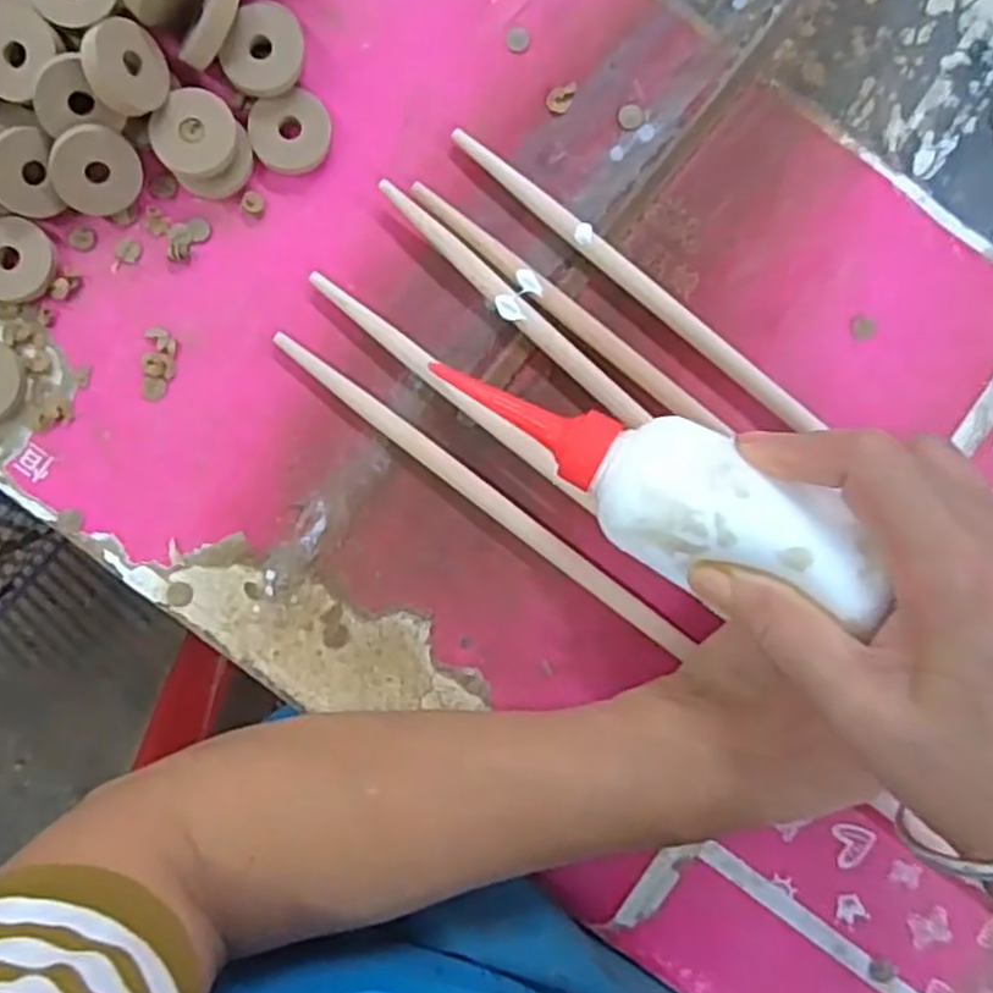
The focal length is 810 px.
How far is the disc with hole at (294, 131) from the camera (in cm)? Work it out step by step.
Endpoints: (294, 87), (294, 175)
Actual size ≈ 3.8 cm
Size in the image = 175 - 87 = 88 px
Depth = focal length × actual size / size in the image = 810 × 3.8 / 88 = 35.0 cm
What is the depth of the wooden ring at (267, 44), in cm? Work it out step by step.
Endpoints: (262, 0), (262, 99)
Actual size ≈ 4.2 cm
Size in the image = 99 - 0 = 99 px
Depth = focal length × actual size / size in the image = 810 × 4.2 / 99 = 34.4 cm
